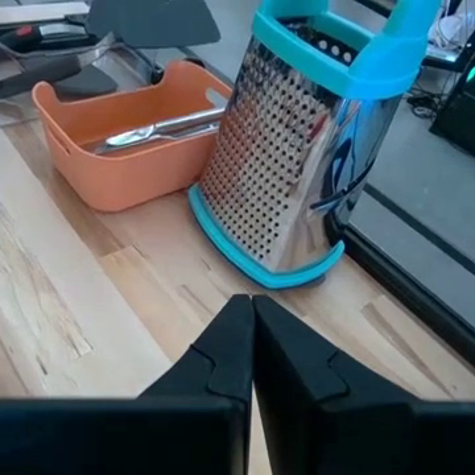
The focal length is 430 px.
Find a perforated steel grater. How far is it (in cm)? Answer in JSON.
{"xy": [326, 74], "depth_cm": 27.6}
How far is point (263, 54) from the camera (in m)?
0.315
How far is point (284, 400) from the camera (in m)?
0.073
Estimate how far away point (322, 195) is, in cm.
33.7
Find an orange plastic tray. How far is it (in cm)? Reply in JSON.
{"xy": [119, 180], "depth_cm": 38.7}
